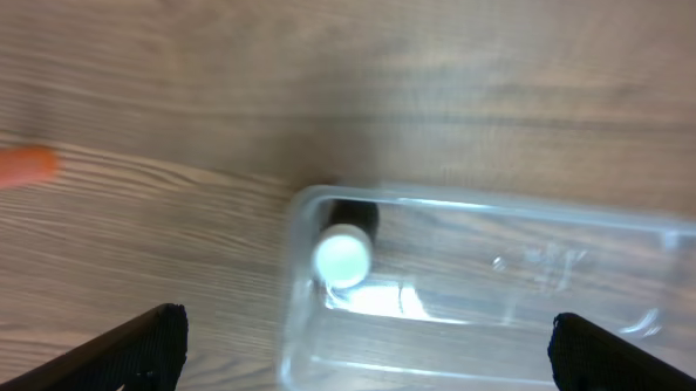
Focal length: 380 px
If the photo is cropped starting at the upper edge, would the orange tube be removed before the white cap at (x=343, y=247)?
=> Yes.
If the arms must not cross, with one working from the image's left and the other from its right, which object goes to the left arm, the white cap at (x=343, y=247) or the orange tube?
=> The orange tube.
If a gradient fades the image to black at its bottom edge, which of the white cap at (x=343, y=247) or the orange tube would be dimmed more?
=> The white cap.
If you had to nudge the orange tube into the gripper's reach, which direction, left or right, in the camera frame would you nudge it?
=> Right.
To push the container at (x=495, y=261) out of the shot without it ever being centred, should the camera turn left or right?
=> Left.
